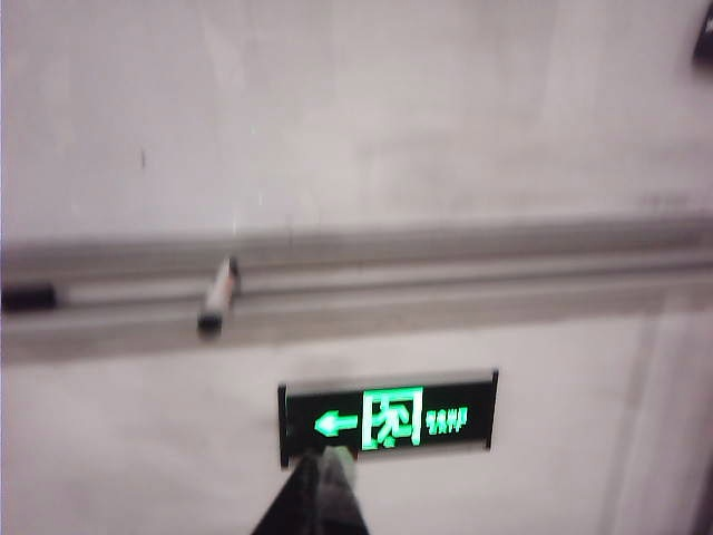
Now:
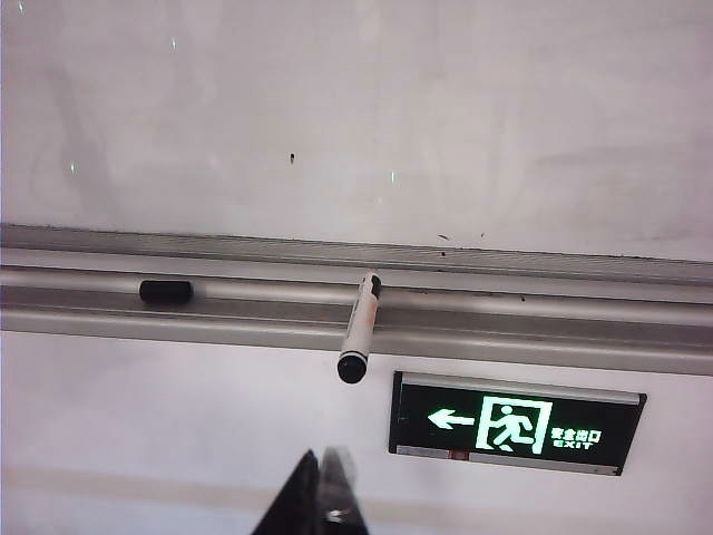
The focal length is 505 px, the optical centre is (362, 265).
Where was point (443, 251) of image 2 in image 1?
[290, 232]
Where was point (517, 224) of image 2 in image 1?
[347, 203]
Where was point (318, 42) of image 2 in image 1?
[155, 56]
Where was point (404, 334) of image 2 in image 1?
[260, 300]
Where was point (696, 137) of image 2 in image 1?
[466, 123]
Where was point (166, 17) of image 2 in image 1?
[11, 38]
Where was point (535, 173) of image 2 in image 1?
[354, 159]
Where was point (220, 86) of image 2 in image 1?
[66, 97]
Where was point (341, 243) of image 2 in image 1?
[198, 234]
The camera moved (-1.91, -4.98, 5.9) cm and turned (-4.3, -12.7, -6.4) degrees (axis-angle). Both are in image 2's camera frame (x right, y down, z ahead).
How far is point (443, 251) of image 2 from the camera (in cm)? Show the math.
Match in image 1: (290, 232)
Lens distortion: small
Without the rotation = (290, 232) rotated by (4.3, 12.7, 6.4) degrees = (408, 192)
Shift in y = 192 - 251 = -59 px
Pixels from centre = 192 - 265 = -73 px
Depth = (focal length * move down - pixels from centre * move ahead) / shift = (505 * (-4.98) - (-73) * 5.9) / (-59) = (-2514.9 - (-430.7)) / (-59) = -2084.2 / (-59) = 35.3 cm
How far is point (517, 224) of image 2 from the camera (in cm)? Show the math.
Match in image 1: (347, 203)
Lens distortion: small
Without the rotation = (347, 203) rotated by (4.3, 12.7, 6.4) degrees = (470, 167)
Shift in y = 167 - 224 = -57 px
Pixels from centre = 167 - 265 = -98 px
Depth = (focal length * move down - pixels from centre * move ahead) / shift = (505 * (-4.98) - (-98) * 5.9) / (-57) = (-2514.9 - (-578.2)) / (-57) = -1936.7 / (-57) = 34.0 cm
